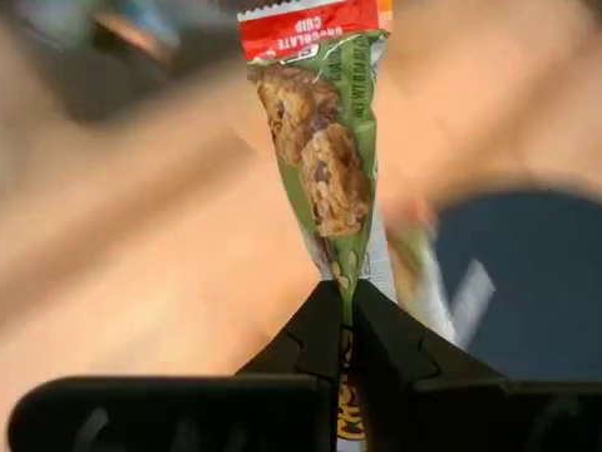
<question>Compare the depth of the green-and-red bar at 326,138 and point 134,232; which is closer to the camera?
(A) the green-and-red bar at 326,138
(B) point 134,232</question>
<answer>A</answer>
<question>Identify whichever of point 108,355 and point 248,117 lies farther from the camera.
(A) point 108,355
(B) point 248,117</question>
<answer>B</answer>
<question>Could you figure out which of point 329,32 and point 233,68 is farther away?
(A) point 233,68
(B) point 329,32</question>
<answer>A</answer>
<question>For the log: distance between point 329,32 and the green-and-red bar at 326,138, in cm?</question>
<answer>2.6 cm</answer>
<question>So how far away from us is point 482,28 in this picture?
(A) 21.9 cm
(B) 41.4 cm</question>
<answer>B</answer>
